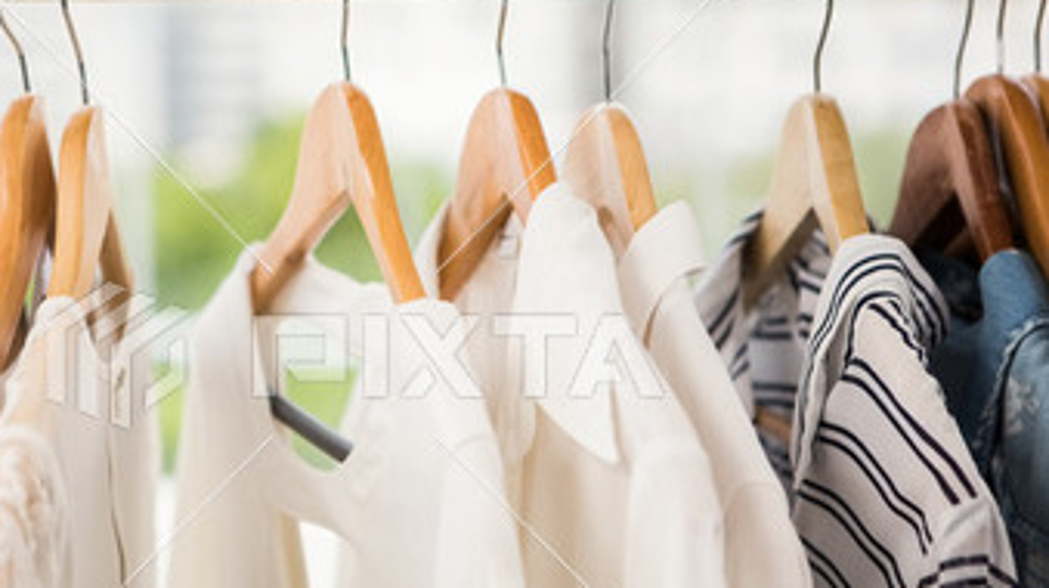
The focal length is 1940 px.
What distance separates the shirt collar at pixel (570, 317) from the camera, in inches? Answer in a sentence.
The camera sees the shirt collar at pixel (570, 317) at a depth of 30.4 inches.

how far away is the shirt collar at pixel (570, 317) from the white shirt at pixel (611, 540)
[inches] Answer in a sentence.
The distance from the white shirt at pixel (611, 540) to the shirt collar at pixel (570, 317) is 3.6 inches.

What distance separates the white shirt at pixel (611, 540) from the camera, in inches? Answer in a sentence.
The white shirt at pixel (611, 540) appears at a camera distance of 30.8 inches.

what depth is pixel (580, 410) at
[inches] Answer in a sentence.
From the look of it, pixel (580, 410) is 30.1 inches from the camera.

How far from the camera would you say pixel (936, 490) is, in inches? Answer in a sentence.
The camera is separated from pixel (936, 490) by 30.5 inches.

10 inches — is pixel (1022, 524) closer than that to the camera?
no

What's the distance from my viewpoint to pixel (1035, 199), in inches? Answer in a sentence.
The depth of pixel (1035, 199) is 33.7 inches.

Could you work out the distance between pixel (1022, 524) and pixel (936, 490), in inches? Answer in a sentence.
The distance separating pixel (1022, 524) and pixel (936, 490) is roughly 3.1 inches.

